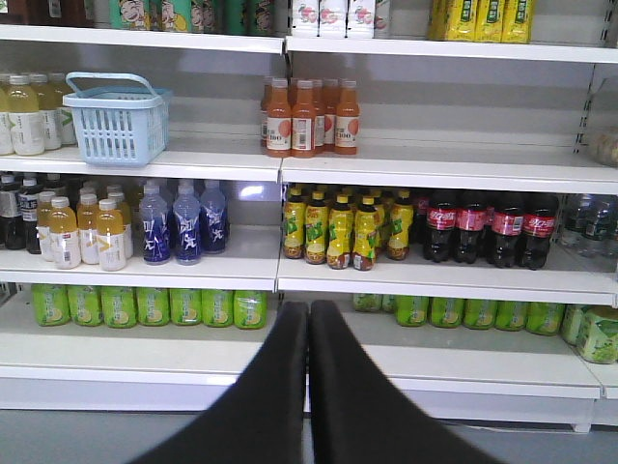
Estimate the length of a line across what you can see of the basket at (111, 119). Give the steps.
Real span ≈ 24.1 cm
Opposite edges: (74, 118), (168, 121)
Apparent span = √((168 - 74)² + (121 - 118)²) = 94 px
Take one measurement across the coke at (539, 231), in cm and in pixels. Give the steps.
Real span ≈ 7.7 cm
Opposite edges: (523, 228), (551, 234)
Apparent span = √((551 - 523)² + (234 - 228)²) = 29 px
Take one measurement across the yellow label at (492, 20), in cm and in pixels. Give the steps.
Real span ≈ 5.8 cm
Opposite edges: (477, 19), (502, 21)
Apparent span = √((502 - 477)² + (21 - 19)²) = 25 px
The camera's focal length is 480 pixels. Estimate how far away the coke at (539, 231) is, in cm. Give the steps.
Distance = focal length × real span / apparent span = 480 × 7.7 / 29 = 127.4 cm
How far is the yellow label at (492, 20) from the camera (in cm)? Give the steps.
Distance = focal length × real span / apparent span = 480 × 5.8 / 25 = 111.4 cm
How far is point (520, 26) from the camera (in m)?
1.123
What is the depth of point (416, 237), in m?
1.258
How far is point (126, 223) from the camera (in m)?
1.288
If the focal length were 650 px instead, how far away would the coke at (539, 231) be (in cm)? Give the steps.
Distance = focal length × real span / apparent span = 650 × 7.7 / 29 = 172.6 cm
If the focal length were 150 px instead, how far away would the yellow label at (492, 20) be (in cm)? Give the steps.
Distance = focal length × real span / apparent span = 150 × 5.8 / 25 = 34.8 cm
